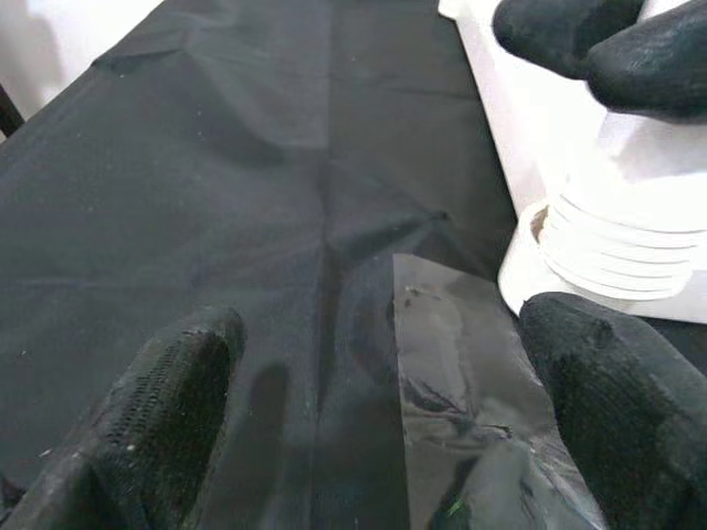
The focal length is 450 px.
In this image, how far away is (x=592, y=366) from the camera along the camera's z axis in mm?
73

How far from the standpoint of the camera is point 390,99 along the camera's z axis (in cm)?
35.8

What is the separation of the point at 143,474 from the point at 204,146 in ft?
0.829

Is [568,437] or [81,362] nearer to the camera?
[568,437]

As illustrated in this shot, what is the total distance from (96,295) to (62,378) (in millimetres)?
40

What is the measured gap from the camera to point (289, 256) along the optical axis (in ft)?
0.741

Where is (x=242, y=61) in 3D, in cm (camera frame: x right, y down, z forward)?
(-10.0, -17.3, 37.3)

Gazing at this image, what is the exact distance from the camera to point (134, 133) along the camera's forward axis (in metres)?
0.281

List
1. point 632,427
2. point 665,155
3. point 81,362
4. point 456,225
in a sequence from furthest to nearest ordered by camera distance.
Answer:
point 456,225 → point 81,362 → point 665,155 → point 632,427

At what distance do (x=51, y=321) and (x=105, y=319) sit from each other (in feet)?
0.068

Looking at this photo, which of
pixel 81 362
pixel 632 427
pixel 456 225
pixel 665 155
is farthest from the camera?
pixel 456 225

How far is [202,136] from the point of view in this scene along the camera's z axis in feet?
0.943

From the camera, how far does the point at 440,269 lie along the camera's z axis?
22.9 centimetres

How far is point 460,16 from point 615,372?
1.701 feet

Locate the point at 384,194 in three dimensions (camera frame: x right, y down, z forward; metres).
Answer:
(0.014, -0.042, 0.268)

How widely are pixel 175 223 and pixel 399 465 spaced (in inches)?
6.33

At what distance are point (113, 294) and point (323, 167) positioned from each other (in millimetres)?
142

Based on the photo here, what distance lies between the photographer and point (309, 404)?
174mm

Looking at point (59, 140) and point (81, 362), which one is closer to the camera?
point (81, 362)

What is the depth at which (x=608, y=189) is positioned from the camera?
0.447ft

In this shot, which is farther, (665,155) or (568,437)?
(665,155)

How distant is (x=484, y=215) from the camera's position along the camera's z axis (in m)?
0.265

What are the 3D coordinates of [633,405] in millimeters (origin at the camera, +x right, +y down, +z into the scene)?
(40, 21, 66)
